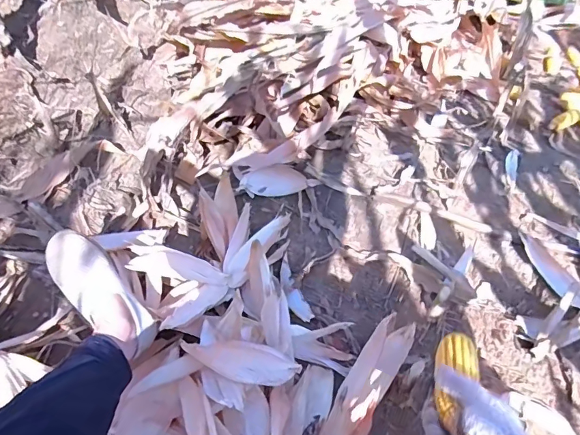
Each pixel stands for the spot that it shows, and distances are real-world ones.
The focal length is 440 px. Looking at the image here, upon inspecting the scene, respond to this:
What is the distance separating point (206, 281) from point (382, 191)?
20.90 inches

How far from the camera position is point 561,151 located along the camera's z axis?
4.810 feet

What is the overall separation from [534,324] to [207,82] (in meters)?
1.001

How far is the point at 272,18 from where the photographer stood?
126.1 cm

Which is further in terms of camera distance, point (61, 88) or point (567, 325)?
point (61, 88)

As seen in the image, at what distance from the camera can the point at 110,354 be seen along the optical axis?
0.649 meters

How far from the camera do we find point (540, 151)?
1463 millimetres

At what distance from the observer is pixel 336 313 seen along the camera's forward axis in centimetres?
95.7

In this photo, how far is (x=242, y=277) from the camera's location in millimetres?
916

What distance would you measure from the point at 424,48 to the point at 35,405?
1.589 metres

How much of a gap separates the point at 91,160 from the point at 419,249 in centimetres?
86.1

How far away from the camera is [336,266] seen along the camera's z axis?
1.021 metres

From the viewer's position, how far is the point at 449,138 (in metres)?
1.358

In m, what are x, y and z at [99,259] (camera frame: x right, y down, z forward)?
(-0.325, 0.071, 0.752)

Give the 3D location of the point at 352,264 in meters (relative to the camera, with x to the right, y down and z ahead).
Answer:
(0.148, 0.113, 1.050)

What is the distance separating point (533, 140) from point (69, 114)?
4.825ft

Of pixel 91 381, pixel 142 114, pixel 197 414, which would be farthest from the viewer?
pixel 142 114

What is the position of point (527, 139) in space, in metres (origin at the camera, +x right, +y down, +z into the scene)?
(0.793, -0.261, 1.474)

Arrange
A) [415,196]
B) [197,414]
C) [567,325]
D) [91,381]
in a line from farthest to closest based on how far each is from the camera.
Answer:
[415,196]
[567,325]
[197,414]
[91,381]

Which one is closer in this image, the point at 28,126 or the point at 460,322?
the point at 460,322

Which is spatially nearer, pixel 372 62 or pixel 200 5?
pixel 200 5

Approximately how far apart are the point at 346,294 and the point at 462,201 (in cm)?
46.1

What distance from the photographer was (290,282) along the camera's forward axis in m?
1.009
